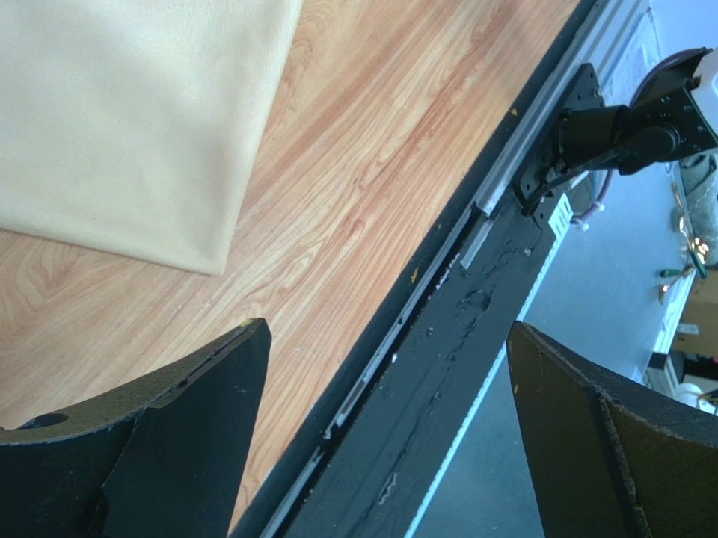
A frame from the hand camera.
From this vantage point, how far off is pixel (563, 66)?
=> about 503 millimetres
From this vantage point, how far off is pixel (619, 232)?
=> about 634 millimetres
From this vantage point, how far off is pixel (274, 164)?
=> about 297 millimetres
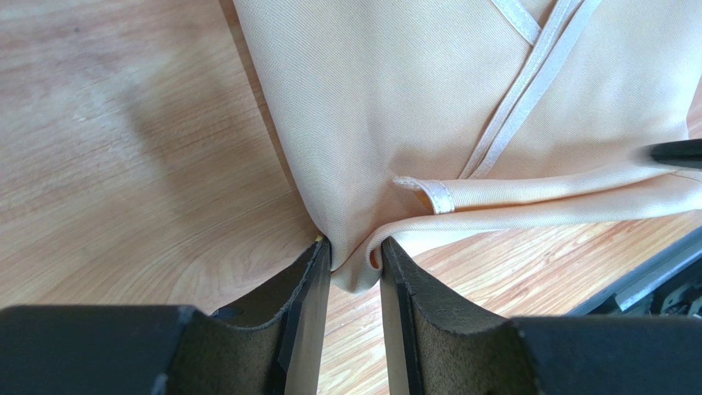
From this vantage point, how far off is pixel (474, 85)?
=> about 146 millimetres
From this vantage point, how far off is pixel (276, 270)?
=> about 149 millimetres
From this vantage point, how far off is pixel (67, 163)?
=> about 103 millimetres
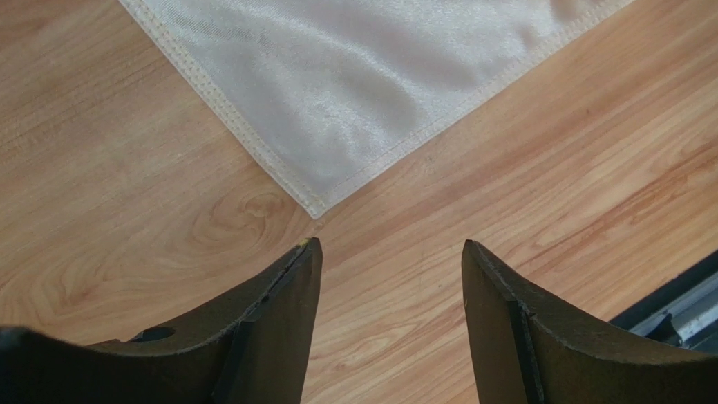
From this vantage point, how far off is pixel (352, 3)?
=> about 175 millimetres
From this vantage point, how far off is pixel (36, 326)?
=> about 191 millimetres
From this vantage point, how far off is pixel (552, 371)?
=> about 64 millimetres
